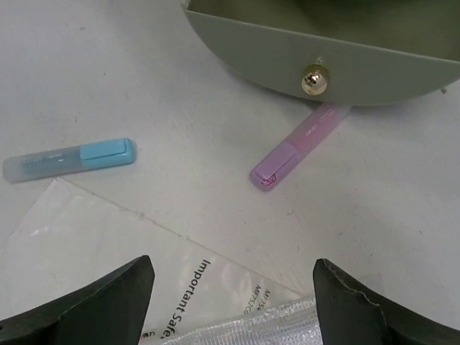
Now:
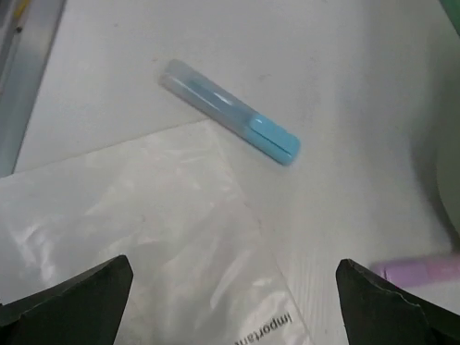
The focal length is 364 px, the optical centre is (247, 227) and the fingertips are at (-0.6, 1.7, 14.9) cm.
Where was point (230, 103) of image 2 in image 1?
[60, 155]
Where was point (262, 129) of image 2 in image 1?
[93, 153]
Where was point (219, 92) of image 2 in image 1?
[49, 154]
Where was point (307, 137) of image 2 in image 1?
[135, 130]
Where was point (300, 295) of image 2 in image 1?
[207, 240]
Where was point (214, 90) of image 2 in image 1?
[44, 156]
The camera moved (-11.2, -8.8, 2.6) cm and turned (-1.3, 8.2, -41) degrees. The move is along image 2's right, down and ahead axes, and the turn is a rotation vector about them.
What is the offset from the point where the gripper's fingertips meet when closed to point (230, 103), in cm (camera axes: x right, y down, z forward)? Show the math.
Match in image 1: (60, 155)
Lens distortion: small
Corrected for the turn = (60, 155) rotated by (1.3, -8.2, 41) degrees = (99, 9)
Disparity in x = 99 - 230 = -131 px
Pixels from centre = 99 - 247 = -148 px
Depth = (focal length * move right - pixels from centre * move ahead) / disparity = (364 * (-11.2) - (-148) * 2.6) / (-131) = (-4076.8 - (-384.8)) / (-131) = -3692 / (-131) = 28.2 cm
Right of the camera = (x - centre x) * depth / focal length = (230 - 247) * 28.2 / 364 = -1.3 cm
Down from the camera = (y - centre y) * depth / focal length = (103 - 227) * 28.2 / 364 = -9.6 cm
Offset = (right, down, depth) - fingertips = (-1.3, -9.6, 28.2) - (-0.6, 1.7, 14.9) = (-0.7, -11.3, 13.3) cm
Between the fingers? no
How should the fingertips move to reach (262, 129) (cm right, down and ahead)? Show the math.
Match in image 1: (93, 153)
Lens distortion: small
Corrected for the turn = (93, 153) rotated by (1.3, -8.2, 41) degrees = (128, 33)
Disparity in x = 128 - 262 = -134 px
Pixels from centre = 128 - 247 = -119 px
Depth = (focal length * move right - pixels from centre * move ahead) / disparity = (364 * (-11.2) - (-119) * 2.6) / (-134) = (-4076.8 - (-309.4)) / (-134) = -3767.4 / (-134) = 28.1 cm
Right of the camera = (x - centre x) * depth / focal length = (262 - 247) * 28.1 / 364 = 1.2 cm
Down from the camera = (y - centre y) * depth / focal length = (129 - 227) * 28.1 / 364 = -7.6 cm
Offset = (right, down, depth) - fingertips = (1.2, -7.6, 28.1) - (-0.6, 1.7, 14.9) = (1.8, -9.3, 13.2) cm
Between the fingers? no
